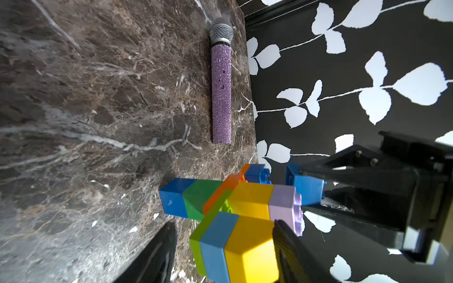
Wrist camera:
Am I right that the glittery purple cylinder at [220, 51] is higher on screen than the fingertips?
yes
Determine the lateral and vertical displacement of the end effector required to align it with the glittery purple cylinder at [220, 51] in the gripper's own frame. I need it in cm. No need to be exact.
0 to the left / 9 up
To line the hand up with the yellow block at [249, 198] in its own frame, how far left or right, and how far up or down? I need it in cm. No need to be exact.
2 to the right / 3 down
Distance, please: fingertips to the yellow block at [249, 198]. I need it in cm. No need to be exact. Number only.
6
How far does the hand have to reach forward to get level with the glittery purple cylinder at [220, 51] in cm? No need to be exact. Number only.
28
